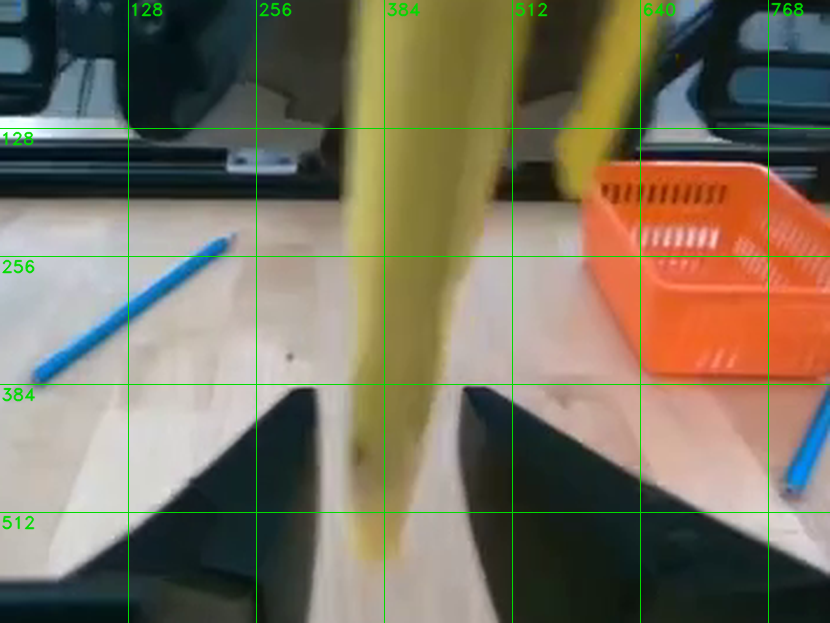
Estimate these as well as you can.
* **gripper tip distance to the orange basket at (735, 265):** 42 cm
